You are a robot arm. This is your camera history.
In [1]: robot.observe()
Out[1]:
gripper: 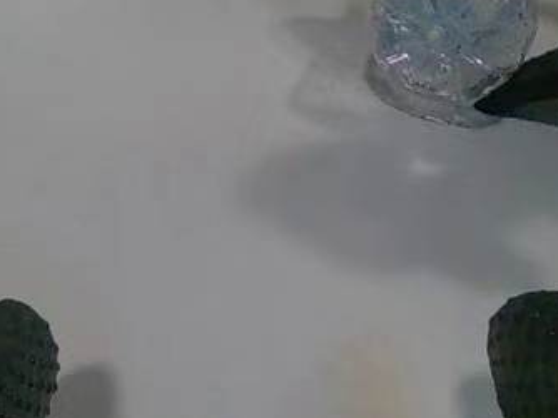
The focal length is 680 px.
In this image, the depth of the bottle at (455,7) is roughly 218 mm.
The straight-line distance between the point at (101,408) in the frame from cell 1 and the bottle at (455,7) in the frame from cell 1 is 162 mm.
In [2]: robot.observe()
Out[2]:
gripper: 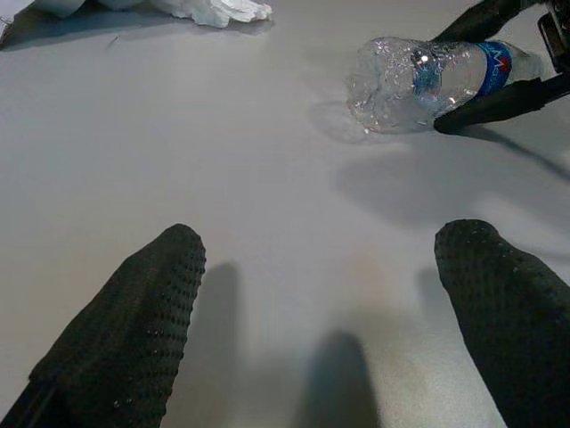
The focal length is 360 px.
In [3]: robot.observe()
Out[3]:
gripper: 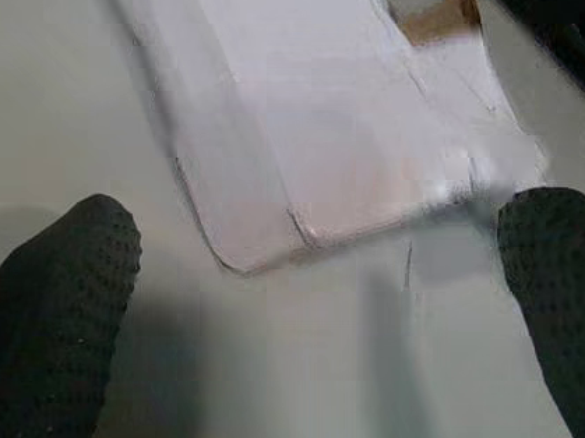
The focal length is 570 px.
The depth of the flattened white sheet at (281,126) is 127 mm.
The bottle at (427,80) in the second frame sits 201 mm from the camera.
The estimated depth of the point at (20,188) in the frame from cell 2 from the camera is 142 mm.
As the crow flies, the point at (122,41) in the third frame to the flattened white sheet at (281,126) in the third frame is 44 mm.
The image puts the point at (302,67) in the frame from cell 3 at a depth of 135 mm.
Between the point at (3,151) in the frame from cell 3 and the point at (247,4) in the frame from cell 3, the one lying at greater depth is the point at (247,4) in the frame from cell 3.
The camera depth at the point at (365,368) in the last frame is 130 mm.
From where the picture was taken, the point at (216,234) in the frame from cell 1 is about 160 mm away.
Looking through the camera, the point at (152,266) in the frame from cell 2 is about 74 mm away.
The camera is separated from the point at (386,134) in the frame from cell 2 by 217 mm.
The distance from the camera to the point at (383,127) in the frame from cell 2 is 217 mm.
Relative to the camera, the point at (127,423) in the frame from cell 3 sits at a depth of 88 mm.
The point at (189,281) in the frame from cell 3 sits 110 mm from the camera.
